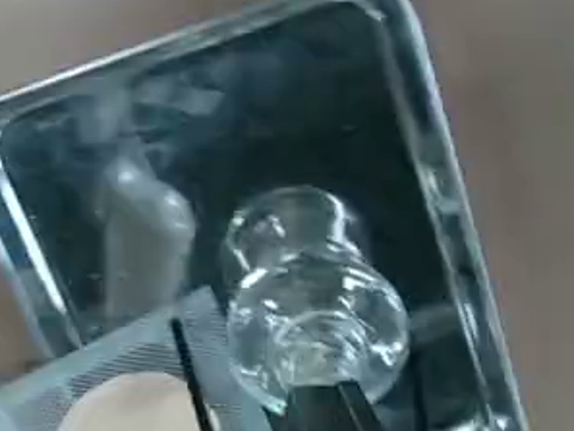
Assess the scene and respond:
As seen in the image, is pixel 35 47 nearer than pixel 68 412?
Yes

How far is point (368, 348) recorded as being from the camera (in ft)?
1.013

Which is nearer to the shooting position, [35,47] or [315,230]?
[35,47]

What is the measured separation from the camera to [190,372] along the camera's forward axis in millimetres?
364

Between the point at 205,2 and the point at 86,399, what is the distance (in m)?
0.191

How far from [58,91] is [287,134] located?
0.339ft

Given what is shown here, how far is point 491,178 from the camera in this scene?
0.354 metres

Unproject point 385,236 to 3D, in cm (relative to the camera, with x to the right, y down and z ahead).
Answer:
(4.5, 0.9, 35.9)

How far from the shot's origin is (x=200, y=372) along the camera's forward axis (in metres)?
0.367

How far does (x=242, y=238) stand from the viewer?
35.3 centimetres

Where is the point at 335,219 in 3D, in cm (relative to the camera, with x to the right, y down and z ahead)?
(2.1, 0.1, 35.4)

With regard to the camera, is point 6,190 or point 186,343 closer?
point 6,190

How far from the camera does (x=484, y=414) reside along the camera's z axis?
39.6cm

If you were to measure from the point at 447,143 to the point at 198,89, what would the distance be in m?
0.108

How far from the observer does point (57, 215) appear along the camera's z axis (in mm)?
340

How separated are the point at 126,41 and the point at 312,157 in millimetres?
98

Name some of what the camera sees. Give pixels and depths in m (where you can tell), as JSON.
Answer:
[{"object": "clear glass burner", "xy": [315, 312]}, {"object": "shiny rectangular metal tray", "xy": [451, 176], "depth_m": 0.330}, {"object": "thin black wire ring stand", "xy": [207, 428]}]

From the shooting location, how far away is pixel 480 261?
343 millimetres
